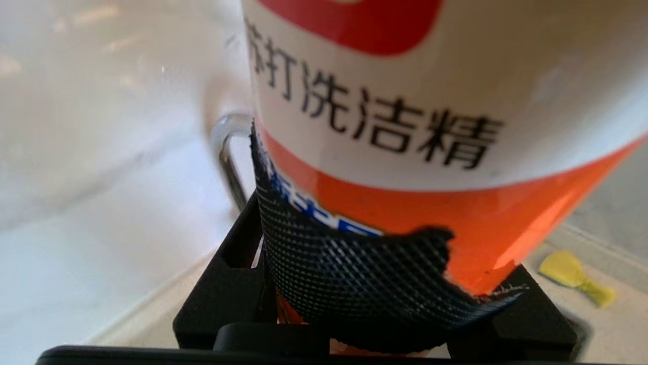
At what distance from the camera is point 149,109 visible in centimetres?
39.9

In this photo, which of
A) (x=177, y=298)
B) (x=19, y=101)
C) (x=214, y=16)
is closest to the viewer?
(x=19, y=101)

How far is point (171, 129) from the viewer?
0.43m

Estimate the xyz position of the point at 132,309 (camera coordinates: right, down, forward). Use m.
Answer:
(-0.297, 0.189, 0.505)

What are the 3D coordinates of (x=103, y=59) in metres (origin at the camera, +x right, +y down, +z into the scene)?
(-0.234, -0.135, 0.345)

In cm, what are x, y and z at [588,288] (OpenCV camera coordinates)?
(40.7, 15.7, 50.5)

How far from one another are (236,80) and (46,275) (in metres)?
0.34

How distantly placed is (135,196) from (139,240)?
0.07m

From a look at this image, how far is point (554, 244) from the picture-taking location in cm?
57.2

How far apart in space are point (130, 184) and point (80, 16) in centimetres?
19.4

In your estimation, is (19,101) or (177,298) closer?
(19,101)

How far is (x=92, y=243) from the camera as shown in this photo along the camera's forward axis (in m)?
0.42

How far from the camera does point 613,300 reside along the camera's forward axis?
0.49m

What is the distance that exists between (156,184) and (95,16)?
206 millimetres

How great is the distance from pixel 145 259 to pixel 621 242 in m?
0.73

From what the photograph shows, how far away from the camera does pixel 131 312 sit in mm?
505

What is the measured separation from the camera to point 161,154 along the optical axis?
0.43m

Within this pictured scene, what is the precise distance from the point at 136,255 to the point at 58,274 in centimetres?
8.9

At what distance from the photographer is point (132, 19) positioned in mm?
348

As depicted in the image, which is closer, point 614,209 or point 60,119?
point 60,119

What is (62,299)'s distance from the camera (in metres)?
0.42

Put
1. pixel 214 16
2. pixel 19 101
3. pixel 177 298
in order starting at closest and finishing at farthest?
pixel 19 101 → pixel 214 16 → pixel 177 298
